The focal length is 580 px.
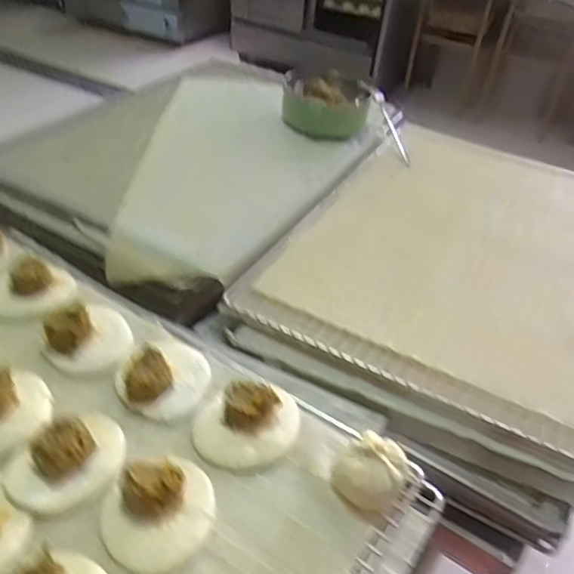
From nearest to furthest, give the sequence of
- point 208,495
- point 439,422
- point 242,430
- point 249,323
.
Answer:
point 208,495
point 242,430
point 439,422
point 249,323

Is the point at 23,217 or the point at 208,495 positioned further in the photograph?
the point at 23,217

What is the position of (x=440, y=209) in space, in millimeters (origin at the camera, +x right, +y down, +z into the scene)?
(214, -108, 815)

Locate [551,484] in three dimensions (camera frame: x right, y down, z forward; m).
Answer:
(0.235, 0.175, 0.518)

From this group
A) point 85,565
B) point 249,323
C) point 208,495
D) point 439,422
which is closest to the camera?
point 85,565

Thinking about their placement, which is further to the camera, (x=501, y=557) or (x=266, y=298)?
(x=266, y=298)

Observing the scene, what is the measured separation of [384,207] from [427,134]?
319 mm

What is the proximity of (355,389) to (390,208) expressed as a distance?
31.7 centimetres

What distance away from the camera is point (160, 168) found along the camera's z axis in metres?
0.799

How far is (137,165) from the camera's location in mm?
801

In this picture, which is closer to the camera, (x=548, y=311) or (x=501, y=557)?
(x=501, y=557)

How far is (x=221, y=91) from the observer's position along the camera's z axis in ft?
3.511

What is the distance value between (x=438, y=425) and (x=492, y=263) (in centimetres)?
27.5

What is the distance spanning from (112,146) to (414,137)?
1.669ft

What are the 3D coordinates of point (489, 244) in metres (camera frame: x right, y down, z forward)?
(0.263, -0.056, 0.762)

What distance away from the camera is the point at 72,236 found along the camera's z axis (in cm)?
70.9

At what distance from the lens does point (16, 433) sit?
483mm

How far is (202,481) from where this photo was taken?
45.7 cm

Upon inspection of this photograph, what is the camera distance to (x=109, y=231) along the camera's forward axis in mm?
691

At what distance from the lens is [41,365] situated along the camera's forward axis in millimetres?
542

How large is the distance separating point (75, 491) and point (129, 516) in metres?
0.049

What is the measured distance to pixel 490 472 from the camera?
0.537 metres

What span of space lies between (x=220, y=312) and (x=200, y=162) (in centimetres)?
28.7
